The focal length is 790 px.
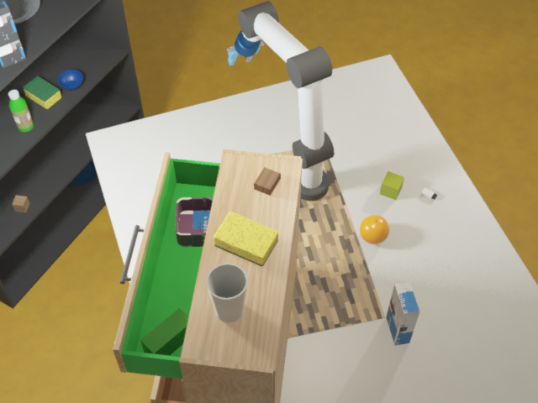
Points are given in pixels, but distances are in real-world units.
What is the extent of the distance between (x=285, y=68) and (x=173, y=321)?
2.200 m

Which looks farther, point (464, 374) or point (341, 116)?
point (341, 116)

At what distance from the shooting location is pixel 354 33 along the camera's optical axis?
3.738 metres

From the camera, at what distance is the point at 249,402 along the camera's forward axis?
1.597m

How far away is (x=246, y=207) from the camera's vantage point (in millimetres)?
1684

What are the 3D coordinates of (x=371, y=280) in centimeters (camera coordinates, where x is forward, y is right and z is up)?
(212.6, 27.6, -21.3)

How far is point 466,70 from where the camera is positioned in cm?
359.6

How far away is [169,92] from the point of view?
3.513m

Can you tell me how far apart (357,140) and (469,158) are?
3.433 ft

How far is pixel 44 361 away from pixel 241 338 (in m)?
1.485

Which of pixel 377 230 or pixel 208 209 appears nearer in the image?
pixel 208 209

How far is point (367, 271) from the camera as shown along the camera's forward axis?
7.031 ft

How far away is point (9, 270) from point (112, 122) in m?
0.673

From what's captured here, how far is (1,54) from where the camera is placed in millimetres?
2310

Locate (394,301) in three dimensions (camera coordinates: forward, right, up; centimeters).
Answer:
(194.9, 30.9, -24.7)

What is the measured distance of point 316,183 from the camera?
88.55 inches

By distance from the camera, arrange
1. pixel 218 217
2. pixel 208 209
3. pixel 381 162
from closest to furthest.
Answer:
pixel 218 217 < pixel 208 209 < pixel 381 162
